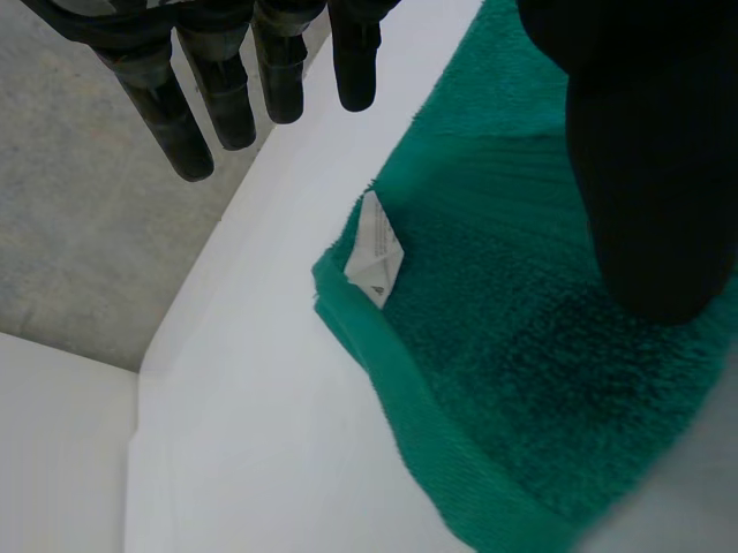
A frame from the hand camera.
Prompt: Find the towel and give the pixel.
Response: 519,323

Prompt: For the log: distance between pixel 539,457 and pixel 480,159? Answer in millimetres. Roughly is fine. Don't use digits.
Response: One hundred twenty millimetres.

